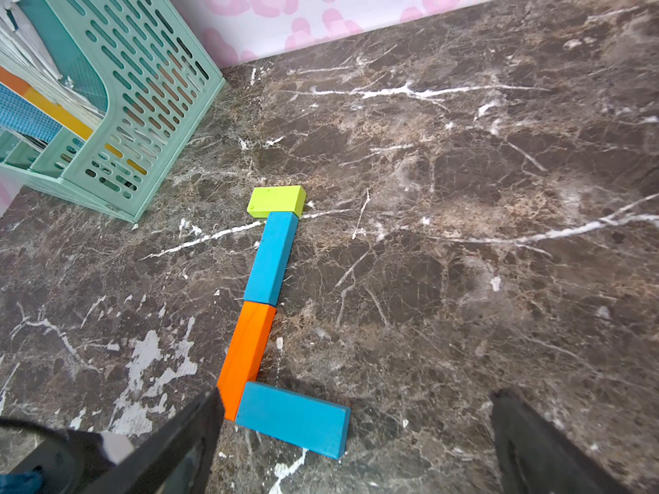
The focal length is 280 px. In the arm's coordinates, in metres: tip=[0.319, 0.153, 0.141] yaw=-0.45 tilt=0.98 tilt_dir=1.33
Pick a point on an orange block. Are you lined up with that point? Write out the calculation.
Orange block: at (251, 333)
Where the gripper would land if it went straight down: (407, 406)
Gap right in the picture: about -0.132 m
Gap up in the picture: about 0.053 m
Picture right, in the arm's axes = (cos(yaw), sin(yaw)) = (cos(-0.45), sin(-0.45)) = (0.900, -0.435)
Picture up, in the arm's axes = (-sin(yaw), cos(yaw)) = (0.435, 0.900)
Move = gap right * picture right + gap up * picture up = -0.132 * (0.900, -0.435) + 0.053 * (0.435, 0.900) = (-0.096, 0.105) m
New position = tip + move = (0.319, 0.153) + (-0.096, 0.105) = (0.223, 0.258) m
Distance to move = sqrt((-0.096)^2 + 0.105^2) = 0.142 m
Lined up (within 0.02 m)? 0.142 >= 0.02, so no
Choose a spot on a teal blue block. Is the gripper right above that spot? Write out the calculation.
Teal blue block: at (303, 420)
Where the gripper would land if it went straight down: (407, 406)
Gap right in the picture: about -0.076 m
Gap up in the picture: about -0.009 m
Picture right, in the arm's axes = (cos(yaw), sin(yaw)) = (cos(-0.45), sin(-0.45)) = (0.900, -0.435)
Picture up, in the arm's axes = (-sin(yaw), cos(yaw)) = (0.435, 0.900)
Move = gap right * picture right + gap up * picture up = -0.076 * (0.900, -0.435) + (-0.009) * (0.435, 0.900) = (-0.072, 0.025) m
New position = tip + move = (0.319, 0.153) + (-0.072, 0.025) = (0.247, 0.178) m
Distance to move = sqrt((-0.072)^2 + 0.025^2) = 0.076 m
Lined up (within 0.02 m)? 0.076 >= 0.02, so no
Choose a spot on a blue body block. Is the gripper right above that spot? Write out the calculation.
Blue body block: at (262, 290)
Where the gripper would land if it went straight down: (407, 406)
Gap right in the picture: about -0.125 m
Gap up in the picture: about 0.089 m
Picture right, in the arm's axes = (cos(yaw), sin(yaw)) = (cos(-0.45), sin(-0.45)) = (0.900, -0.435)
Picture up, in the arm's axes = (-sin(yaw), cos(yaw)) = (0.435, 0.900)
Move = gap right * picture right + gap up * picture up = -0.125 * (0.900, -0.435) + 0.089 * (0.435, 0.900) = (-0.074, 0.134) m
New position = tip + move = (0.319, 0.153) + (-0.074, 0.134) = (0.245, 0.287) m
Distance to move = sqrt((-0.074)^2 + 0.134^2) = 0.153 m
Lined up (within 0.02 m)? 0.153 >= 0.02, so no
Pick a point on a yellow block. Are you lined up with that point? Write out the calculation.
Yellow block: at (270, 199)
Where the gripper would land if it went straight down: (407, 406)
Gap right in the picture: about -0.129 m
Gap up in the picture: about 0.185 m
Picture right, in the arm's axes = (cos(yaw), sin(yaw)) = (cos(-0.45), sin(-0.45)) = (0.900, -0.435)
Picture up, in the arm's axes = (-sin(yaw), cos(yaw)) = (0.435, 0.900)
Move = gap right * picture right + gap up * picture up = -0.129 * (0.900, -0.435) + 0.185 * (0.435, 0.900) = (-0.036, 0.223) m
New position = tip + move = (0.319, 0.153) + (-0.036, 0.223) = (0.283, 0.376) m
Distance to move = sqrt((-0.036)^2 + 0.223^2) = 0.226 m
Lined up (within 0.02 m)? 0.226 >= 0.02, so no
